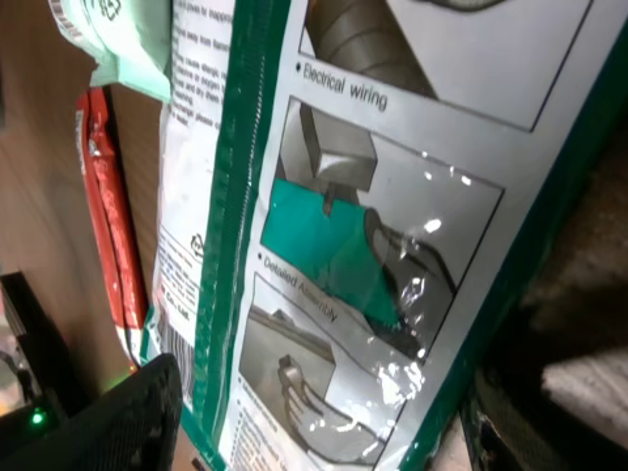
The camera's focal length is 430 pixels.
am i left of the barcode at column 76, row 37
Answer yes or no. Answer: no
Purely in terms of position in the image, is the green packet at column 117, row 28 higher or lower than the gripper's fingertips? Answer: In the image, the green packet at column 117, row 28 appears higher than the gripper's fingertips.
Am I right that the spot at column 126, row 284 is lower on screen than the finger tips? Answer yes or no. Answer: No.
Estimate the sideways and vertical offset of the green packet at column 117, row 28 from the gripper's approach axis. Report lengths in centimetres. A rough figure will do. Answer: It's 6 centimetres left and 7 centimetres up.
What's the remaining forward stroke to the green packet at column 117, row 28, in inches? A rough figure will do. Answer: About 3 inches, forward only.
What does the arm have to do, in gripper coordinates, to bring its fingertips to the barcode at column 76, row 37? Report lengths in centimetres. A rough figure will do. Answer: It's 9 centimetres left, 7 centimetres up and 10 centimetres forward.
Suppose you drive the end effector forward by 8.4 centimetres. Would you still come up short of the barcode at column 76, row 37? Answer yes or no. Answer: yes
